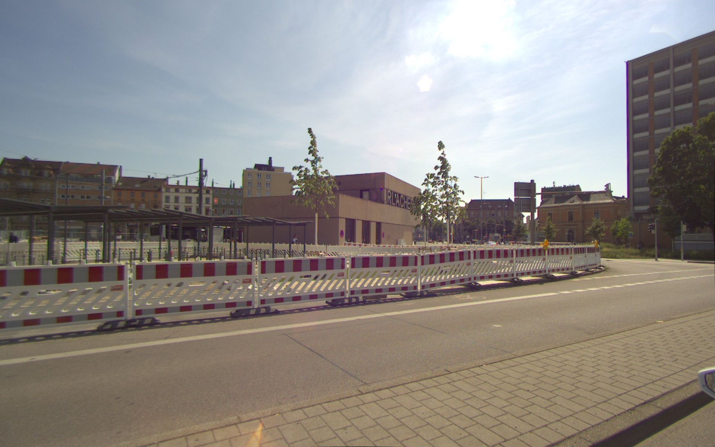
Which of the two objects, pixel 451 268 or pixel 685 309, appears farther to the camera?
pixel 451 268

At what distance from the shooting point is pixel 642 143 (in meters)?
74.7

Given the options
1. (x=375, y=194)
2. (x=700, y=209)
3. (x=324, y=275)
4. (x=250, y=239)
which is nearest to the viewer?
(x=324, y=275)

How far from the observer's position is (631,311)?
6933 mm

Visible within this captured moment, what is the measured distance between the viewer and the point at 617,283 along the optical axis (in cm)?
1137

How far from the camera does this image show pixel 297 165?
1455 centimetres

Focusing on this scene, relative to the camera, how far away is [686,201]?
4736cm

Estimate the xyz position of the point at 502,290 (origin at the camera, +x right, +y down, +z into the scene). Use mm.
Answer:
(3795, 1659, 9811)

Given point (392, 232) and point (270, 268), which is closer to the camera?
point (270, 268)

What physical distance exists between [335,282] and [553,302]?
5.93m

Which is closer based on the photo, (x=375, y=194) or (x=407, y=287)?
(x=407, y=287)

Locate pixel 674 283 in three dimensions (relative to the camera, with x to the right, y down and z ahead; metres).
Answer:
(9.51, 1.67, 11.10)

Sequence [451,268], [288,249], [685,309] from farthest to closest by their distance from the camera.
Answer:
[288,249] > [451,268] > [685,309]

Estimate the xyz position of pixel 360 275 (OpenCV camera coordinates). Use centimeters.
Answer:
(1, 184, 1423)

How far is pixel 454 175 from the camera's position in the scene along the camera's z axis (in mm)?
17150

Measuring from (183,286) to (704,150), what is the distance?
5916cm

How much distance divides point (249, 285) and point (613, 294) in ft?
31.0

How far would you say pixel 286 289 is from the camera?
9.85m

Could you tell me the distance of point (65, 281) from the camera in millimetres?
6018

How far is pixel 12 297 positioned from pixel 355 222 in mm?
21842

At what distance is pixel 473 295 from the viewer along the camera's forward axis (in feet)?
29.7

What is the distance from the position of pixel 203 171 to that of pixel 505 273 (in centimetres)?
2331

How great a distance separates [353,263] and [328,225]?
60.3ft
